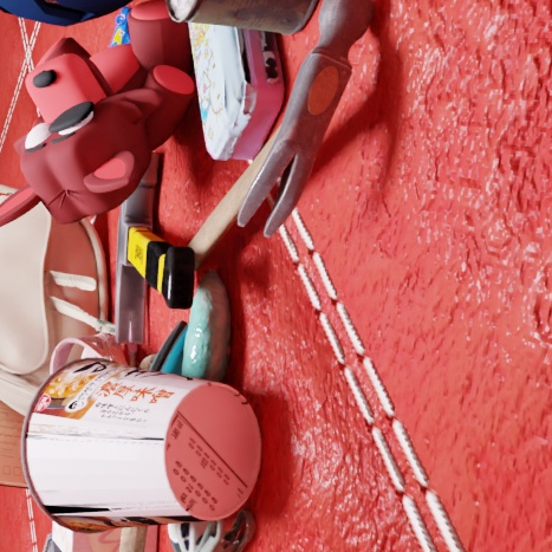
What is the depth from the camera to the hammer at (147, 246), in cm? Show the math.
Opposite edges: (148, 166), (143, 342)
Real size parallel to the image plane ≈ 13.7 cm
Size in pixels = √((148 − 143)² + (342 − 166)²) = 176 px
Focal length ≈ 1080 px
Depth = focal length × real size ÷ size in pixels = 1080 × 13.7 ÷ 176 = 84.1 cm
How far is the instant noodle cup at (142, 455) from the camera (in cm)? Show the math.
Opposite edges: (22, 444), (260, 444)
Real size parallel to the image plane ≈ 15.7 cm
Size in pixels = 260 − 22 = 238 px
Depth = focal length × real size ÷ size in pixels = 1080 × 15.7 ÷ 238 = 71.2 cm
